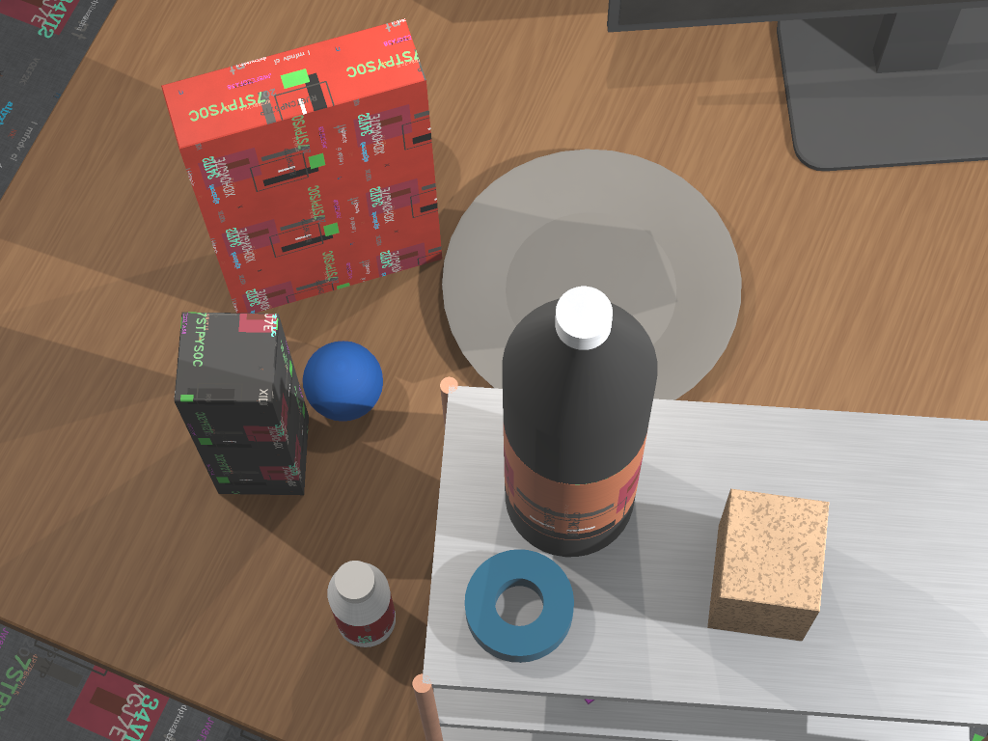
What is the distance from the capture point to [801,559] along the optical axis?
118.3 cm

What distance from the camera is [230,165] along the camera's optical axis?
1392 millimetres

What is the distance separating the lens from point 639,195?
5.445 feet

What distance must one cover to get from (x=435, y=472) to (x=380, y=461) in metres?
0.047

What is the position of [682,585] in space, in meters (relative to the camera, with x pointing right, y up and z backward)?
(0.126, -0.143, -1.261)

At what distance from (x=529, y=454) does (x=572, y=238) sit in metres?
0.572

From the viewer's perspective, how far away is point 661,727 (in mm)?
1356

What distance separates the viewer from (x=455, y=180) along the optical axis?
1.680m

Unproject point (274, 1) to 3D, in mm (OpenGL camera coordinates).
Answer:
(-203, 341, -1751)

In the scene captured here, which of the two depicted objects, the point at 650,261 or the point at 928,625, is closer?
the point at 928,625

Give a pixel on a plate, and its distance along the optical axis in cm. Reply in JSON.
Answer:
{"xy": [601, 245], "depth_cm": 165.0}

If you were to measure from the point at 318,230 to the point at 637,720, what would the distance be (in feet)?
1.544

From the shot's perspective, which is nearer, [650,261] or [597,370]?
[597,370]

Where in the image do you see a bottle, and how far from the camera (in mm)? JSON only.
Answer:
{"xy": [362, 604], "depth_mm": 1436}

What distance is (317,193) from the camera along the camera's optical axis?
1.473 metres

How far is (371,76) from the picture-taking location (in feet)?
4.489

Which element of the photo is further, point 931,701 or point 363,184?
point 363,184

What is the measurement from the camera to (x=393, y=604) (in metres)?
1.504
